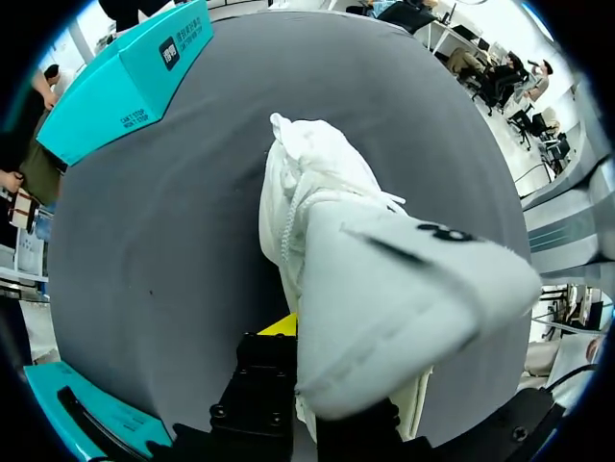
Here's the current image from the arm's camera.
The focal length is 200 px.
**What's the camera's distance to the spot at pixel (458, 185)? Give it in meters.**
approximately 0.216 m

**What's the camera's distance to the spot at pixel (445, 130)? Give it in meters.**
approximately 0.240 m

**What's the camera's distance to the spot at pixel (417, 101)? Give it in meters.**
approximately 0.249 m

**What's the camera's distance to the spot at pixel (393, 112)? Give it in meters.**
approximately 0.234 m

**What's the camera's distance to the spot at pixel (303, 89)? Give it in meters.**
approximately 0.229 m

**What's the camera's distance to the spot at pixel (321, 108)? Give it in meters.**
approximately 0.222 m

